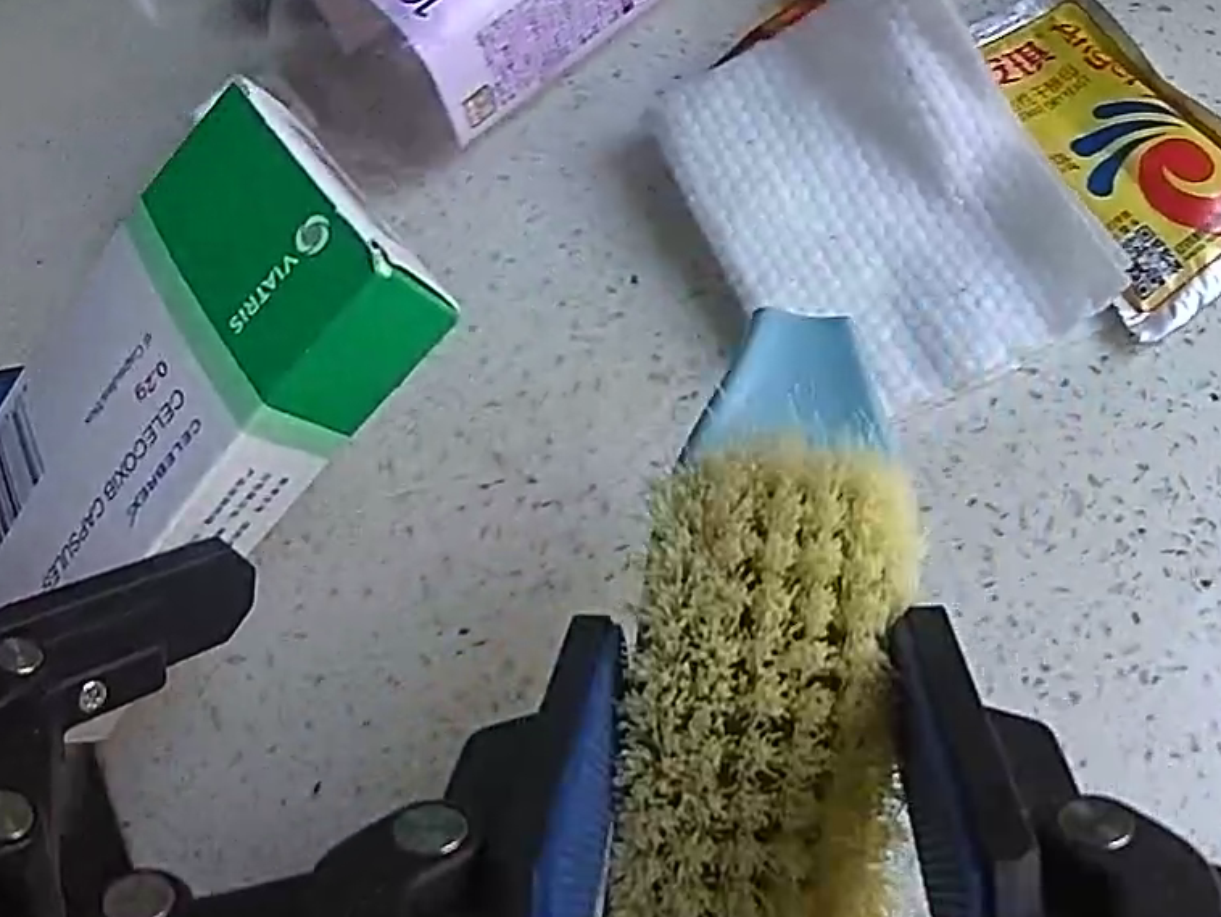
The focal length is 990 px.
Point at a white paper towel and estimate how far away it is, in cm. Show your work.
Position in the image: (854, 163)
Endpoints: (736, 292), (1017, 124)
Apparent span = √((1017 − 736)² + (292 − 124)²) = 327 px
Physical span ≈ 7.1 cm
Depth = focal length × physical span / apparent span = 990 × 7.1 / 327 = 21.5 cm
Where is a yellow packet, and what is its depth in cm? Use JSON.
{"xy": [1186, 192], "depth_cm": 21.3}
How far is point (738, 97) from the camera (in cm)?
21.7
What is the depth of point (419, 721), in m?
0.175
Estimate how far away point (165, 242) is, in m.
0.136
